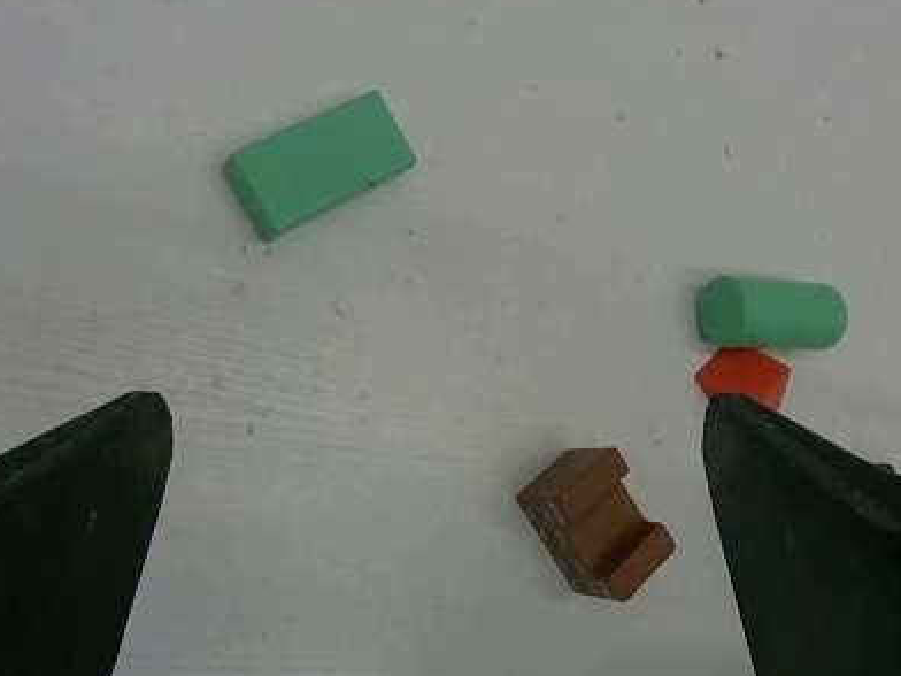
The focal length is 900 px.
> If a plan requires the green block at (313, 164) to be right of the gripper in the camera view, is that requirement met?
No
> If you average the pixel positions of the brown notched wooden block at (580, 507) and the green block at (313, 164), is the result to the left or right of the green block at (313, 164)?
Right
